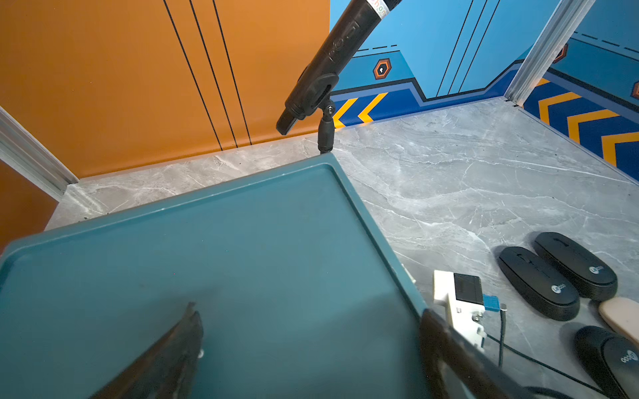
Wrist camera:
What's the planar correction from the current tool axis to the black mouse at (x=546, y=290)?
Right 0.309 m / down 0.149 m
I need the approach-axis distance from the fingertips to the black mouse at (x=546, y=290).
0.147 m
